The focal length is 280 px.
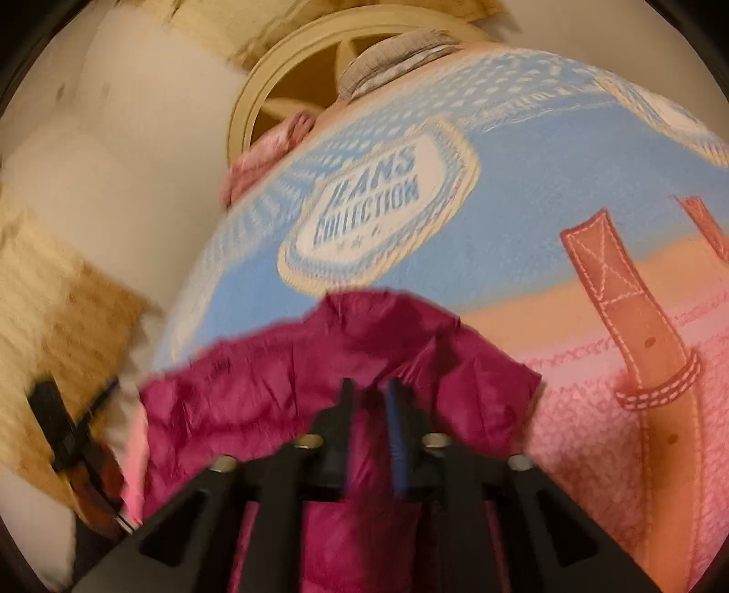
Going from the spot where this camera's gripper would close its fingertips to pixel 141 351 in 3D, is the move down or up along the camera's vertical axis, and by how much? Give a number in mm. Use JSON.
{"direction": "down", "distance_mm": 213}

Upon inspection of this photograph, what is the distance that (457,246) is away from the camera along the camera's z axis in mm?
235

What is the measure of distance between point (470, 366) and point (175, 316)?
99.8cm

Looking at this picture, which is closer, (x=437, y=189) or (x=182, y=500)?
(x=182, y=500)

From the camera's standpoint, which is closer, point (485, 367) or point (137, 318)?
point (485, 367)

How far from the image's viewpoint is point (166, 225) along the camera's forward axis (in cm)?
173.5

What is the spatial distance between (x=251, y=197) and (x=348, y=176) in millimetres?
716

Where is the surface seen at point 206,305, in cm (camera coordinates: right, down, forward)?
(-39.2, -2.1, 59.6)

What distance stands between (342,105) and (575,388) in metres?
1.503

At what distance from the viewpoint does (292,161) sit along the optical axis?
0.914m

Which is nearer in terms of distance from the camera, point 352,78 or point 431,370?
point 431,370

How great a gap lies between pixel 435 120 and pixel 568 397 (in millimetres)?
493

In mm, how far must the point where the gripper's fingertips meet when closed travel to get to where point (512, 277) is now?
136

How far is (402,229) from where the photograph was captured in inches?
11.68

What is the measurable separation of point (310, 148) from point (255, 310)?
739mm

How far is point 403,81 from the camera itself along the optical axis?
0.792 metres

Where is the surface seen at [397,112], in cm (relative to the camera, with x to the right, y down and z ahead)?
(7.6, -50.6, 56.0)

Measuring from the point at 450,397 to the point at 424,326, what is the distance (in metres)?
0.053

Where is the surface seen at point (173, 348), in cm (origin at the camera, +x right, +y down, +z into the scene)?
(-53.7, 9.5, 63.1)

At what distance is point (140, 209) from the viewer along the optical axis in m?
1.541

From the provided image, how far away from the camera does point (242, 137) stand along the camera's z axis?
4.682 feet

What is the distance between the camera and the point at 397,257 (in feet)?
0.904

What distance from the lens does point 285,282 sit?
39.2 cm

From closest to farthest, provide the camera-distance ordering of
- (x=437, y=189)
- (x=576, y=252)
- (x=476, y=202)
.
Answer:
1. (x=576, y=252)
2. (x=476, y=202)
3. (x=437, y=189)

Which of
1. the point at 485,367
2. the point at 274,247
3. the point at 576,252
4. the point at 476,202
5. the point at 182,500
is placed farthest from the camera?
the point at 274,247

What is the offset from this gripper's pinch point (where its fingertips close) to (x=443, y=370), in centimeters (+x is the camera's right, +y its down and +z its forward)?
(4.0, -0.6, 1.5)

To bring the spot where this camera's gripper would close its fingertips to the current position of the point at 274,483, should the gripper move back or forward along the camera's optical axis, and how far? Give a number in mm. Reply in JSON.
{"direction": "back", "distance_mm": 72}
